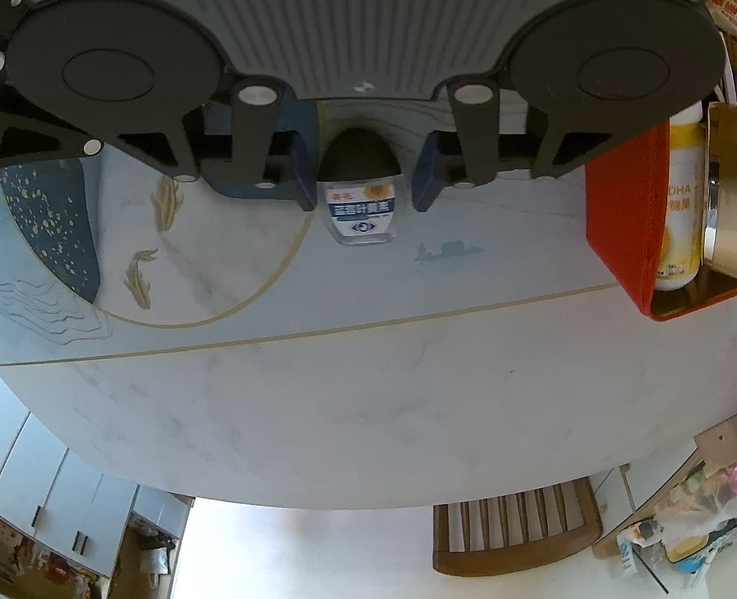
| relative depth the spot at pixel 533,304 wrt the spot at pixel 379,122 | 5.9 cm |
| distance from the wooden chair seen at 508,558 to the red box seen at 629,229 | 93.6 cm |
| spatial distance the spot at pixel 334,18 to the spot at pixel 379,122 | 11.3 cm |
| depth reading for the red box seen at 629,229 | 12.6 cm |
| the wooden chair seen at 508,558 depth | 71.0 cm |
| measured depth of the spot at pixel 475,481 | 35.3 cm |
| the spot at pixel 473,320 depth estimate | 21.4 cm |
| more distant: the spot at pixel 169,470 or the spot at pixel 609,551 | The spot at pixel 609,551 |
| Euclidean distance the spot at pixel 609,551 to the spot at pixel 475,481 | 75.5 cm |
